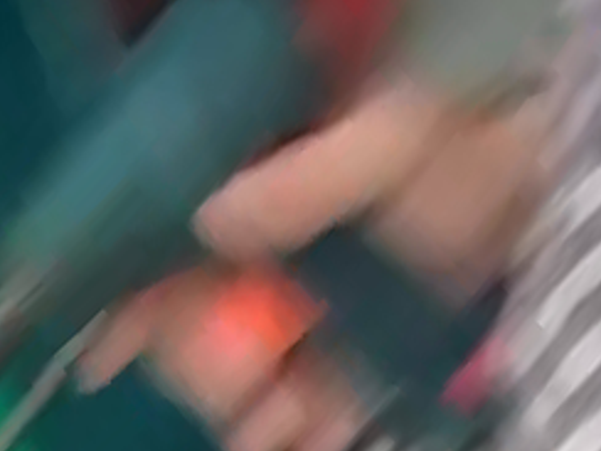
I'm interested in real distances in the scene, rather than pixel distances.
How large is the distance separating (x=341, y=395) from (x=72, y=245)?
85 millimetres

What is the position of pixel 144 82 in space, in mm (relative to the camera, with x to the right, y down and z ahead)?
(-35, -33, 328)

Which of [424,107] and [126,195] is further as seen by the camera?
[424,107]

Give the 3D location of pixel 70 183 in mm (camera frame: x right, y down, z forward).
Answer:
(-51, -9, 319)

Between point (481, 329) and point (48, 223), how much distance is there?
0.13 meters

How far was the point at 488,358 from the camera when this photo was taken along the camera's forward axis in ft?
1.26

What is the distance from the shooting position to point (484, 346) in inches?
15.09

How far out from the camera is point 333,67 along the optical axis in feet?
1.16

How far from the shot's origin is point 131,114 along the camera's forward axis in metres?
0.32

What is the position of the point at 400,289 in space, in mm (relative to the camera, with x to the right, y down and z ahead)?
(26, 17, 378)

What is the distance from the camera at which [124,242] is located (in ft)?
1.05

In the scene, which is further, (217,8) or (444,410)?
(444,410)

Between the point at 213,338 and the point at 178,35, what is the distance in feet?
0.24

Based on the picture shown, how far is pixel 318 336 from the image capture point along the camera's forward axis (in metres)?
0.36

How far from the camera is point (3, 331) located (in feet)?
1.01

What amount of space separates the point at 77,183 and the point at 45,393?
0.05m

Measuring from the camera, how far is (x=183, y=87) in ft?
1.08

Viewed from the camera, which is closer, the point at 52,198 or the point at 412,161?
the point at 52,198

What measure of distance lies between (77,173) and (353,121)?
2.69 inches

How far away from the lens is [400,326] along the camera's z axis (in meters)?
0.38
